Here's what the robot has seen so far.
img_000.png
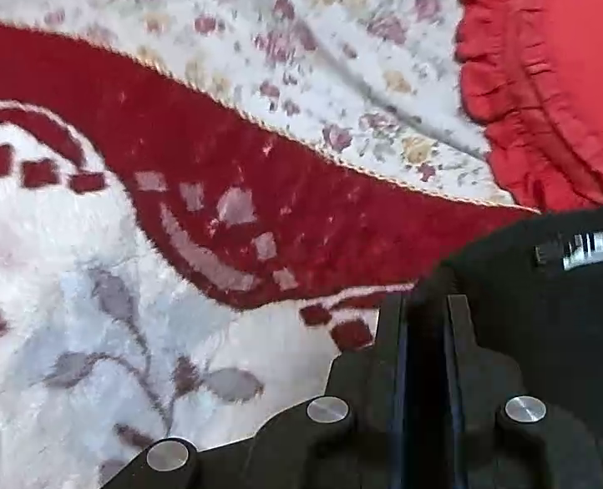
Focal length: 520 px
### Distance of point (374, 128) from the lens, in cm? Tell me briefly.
Roughly 41cm.

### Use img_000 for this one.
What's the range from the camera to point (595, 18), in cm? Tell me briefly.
About 31cm from the camera.

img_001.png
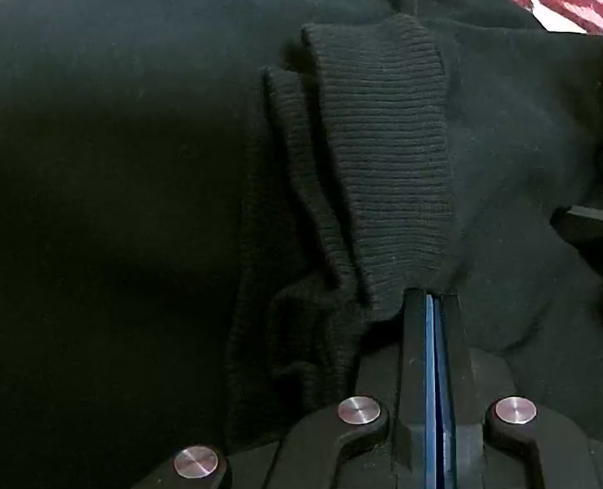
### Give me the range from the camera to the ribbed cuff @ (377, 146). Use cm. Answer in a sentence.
It's roughly 11cm from the lens.

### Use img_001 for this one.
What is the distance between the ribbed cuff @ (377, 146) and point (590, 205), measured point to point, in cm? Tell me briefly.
Looks like 10cm.

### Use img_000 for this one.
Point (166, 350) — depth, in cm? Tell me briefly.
Looks like 27cm.

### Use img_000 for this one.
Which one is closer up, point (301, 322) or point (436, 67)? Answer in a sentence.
Point (301, 322) is nearer the lens.

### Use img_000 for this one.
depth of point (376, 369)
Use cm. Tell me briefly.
About 10cm from the camera.

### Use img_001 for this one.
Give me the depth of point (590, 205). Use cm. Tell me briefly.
16cm, roughly.

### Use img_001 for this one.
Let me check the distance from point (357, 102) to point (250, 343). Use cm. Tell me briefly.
Best guess: 6cm.

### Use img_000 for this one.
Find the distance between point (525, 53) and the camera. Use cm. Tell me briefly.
About 33cm.

